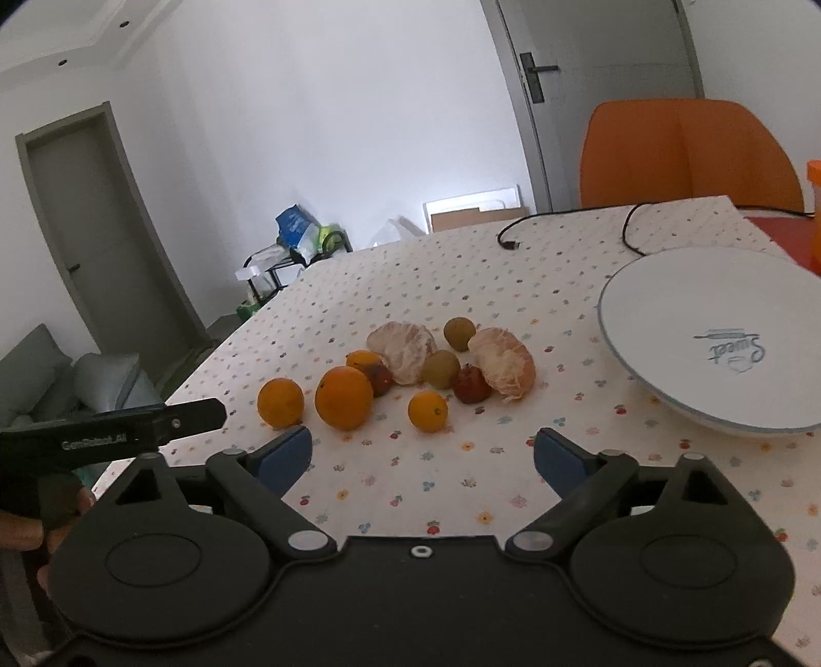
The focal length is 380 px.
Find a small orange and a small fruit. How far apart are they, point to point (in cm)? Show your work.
Small orange: at (426, 408), depth ≈ 23.1 cm
Small fruit: at (343, 397), depth ≈ 24.9 cm
Gap across the image ≈ 5.5 cm
Depth gap = 24.9 - 23.1 = 1.8 cm
Straight-line distance = sqrt(gap across the image^2 + depth gap^2) = sqrt(5.5^2 + 1.8^2) = 5.8 cm
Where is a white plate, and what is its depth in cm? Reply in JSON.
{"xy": [719, 330], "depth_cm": 21.5}
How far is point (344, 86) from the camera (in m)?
1.511
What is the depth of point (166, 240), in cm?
230.2
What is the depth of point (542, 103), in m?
1.335
